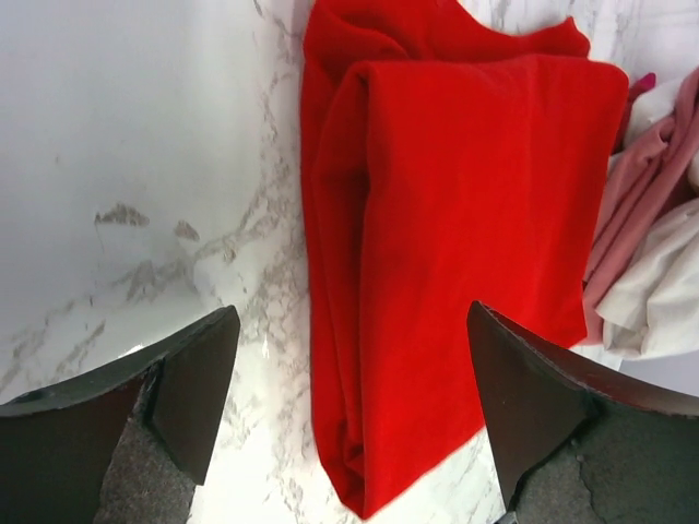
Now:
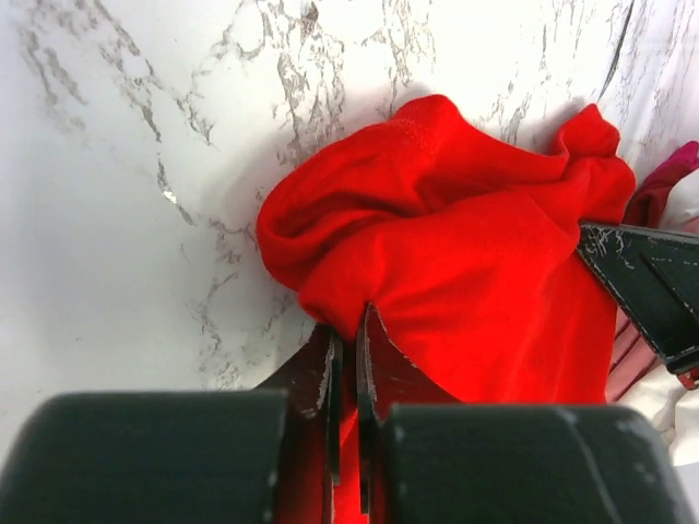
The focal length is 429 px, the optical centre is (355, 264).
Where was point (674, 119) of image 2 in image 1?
[634, 47]
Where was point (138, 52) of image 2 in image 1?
out of view
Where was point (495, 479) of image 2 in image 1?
on the gripper
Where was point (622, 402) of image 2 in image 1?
[601, 306]
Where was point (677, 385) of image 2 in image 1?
[648, 283]
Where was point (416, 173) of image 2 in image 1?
[428, 23]
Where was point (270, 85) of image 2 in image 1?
out of view
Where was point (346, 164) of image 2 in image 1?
out of view
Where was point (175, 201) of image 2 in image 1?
out of view
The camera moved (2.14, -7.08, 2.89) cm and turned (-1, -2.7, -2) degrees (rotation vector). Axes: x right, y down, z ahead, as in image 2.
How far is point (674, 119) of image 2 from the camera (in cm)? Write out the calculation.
Match in image 1: (634, 47)
Lens distortion: small
Corrected for the turn = (634, 47) rotated by (1, 2.7, 2) degrees = (674, 41)
Parallax in y = 41 − 119 = -78 px
Pixels from centre = 41 − 264 = -223 px
Depth = (focal length × move down − pixels from centre × move ahead) / parallax = (429 × (-7.08) − (-223) × 2.89) / (-78) = (-3037.32 − (-644.47)) / (-78) = -2392.85 / (-78) = 30.7 cm
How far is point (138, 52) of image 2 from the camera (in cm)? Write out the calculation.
Match in image 1: out of view, so can't triangulate
Estimated depth ≈ 9.1 cm
